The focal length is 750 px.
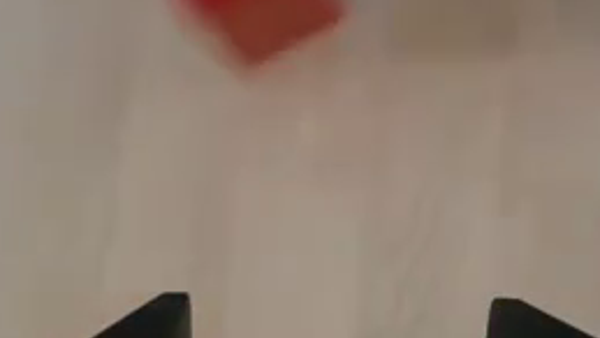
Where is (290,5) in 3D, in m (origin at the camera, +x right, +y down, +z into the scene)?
(-0.003, -0.054, 0.251)

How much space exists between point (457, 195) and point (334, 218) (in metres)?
0.04

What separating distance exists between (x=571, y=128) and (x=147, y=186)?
0.486 feet

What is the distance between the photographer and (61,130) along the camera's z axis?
295 mm

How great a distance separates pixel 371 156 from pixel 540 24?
7.0 cm

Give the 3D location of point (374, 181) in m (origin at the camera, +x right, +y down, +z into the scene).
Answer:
(0.025, 0.005, 0.254)

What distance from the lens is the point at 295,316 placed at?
24.9cm

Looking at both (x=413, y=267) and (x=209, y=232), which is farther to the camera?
(x=209, y=232)

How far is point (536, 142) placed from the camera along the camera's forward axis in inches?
9.57

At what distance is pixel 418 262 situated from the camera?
243mm

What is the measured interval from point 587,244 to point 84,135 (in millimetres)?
185

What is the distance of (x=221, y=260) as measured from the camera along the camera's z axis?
0.26 meters

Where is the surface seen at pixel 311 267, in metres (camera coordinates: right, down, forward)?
(0.004, 0.033, 0.252)

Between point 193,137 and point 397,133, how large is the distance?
0.07m

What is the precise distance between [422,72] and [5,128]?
0.17 m

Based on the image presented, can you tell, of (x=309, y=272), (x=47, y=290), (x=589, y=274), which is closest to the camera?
(x=589, y=274)

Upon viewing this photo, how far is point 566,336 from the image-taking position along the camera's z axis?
0.09m

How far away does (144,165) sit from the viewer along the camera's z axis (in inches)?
11.02

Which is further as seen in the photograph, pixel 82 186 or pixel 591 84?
pixel 82 186

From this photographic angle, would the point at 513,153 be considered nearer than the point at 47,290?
Yes

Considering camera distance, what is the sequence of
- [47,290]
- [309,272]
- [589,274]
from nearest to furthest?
[589,274] → [309,272] → [47,290]

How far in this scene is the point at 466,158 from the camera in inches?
9.75

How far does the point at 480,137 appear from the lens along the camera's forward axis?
249 mm
